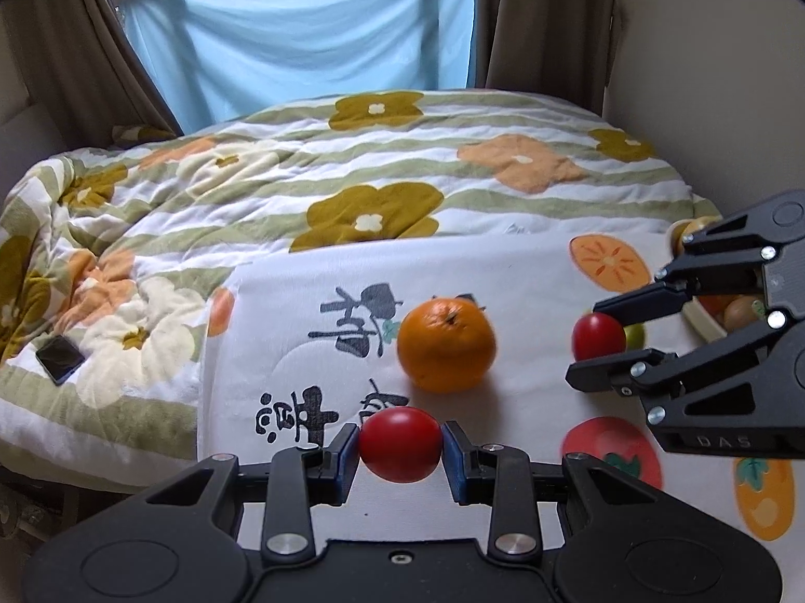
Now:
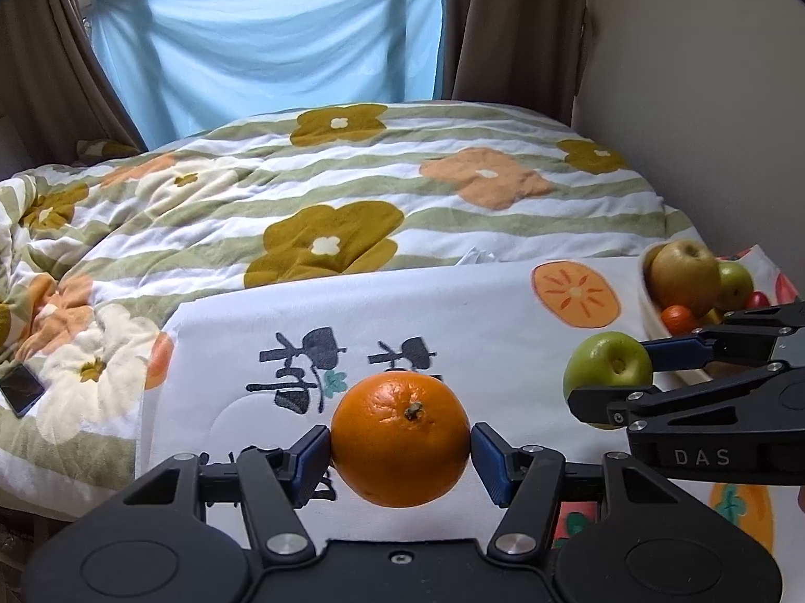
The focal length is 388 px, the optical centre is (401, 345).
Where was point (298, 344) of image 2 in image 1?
[357, 297]
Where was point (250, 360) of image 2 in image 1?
[311, 311]
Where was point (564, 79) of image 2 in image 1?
[595, 70]
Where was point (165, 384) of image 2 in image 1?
[227, 332]
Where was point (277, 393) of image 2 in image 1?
[338, 339]
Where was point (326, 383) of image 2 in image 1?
[385, 330]
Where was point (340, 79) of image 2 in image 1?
[375, 67]
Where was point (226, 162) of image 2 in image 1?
[267, 144]
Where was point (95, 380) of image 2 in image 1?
[139, 347]
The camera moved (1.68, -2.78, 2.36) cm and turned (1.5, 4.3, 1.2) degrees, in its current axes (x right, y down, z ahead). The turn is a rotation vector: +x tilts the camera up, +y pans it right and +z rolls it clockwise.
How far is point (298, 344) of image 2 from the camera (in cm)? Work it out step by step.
Match in image 1: (357, 297)
Lens distortion: small
Without the rotation = (357, 297) rotated by (-1.5, -4.3, -1.2) degrees = (326, 308)
Disparity in y = 308 - 344 = -36 px
Pixels from centre = 308 - 345 = -37 px
Depth = (focal length × move down - pixels from centre × move ahead) / disparity = (388 × (-2.78) - (-37) × 2.36) / (-36) = (-1078.64 - (-87.32)) / (-36) = -991.32 / (-36) = 27.5 cm
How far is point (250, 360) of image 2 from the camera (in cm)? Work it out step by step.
Match in image 1: (311, 311)
Lens distortion: too large to triangulate
Estimated depth ≈ 26.2 cm
